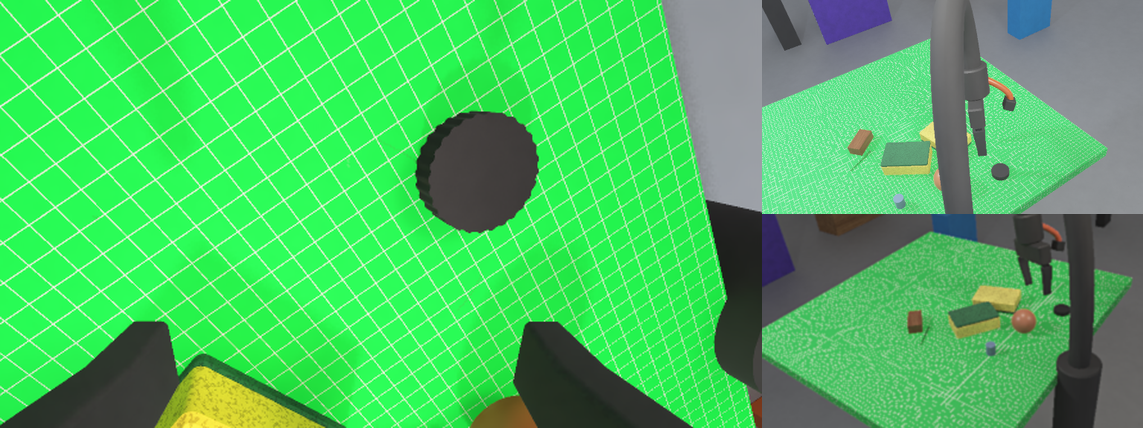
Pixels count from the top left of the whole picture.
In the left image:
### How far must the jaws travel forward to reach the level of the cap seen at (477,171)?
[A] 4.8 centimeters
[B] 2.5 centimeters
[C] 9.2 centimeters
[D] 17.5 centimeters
A

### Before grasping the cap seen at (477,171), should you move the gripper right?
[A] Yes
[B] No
A

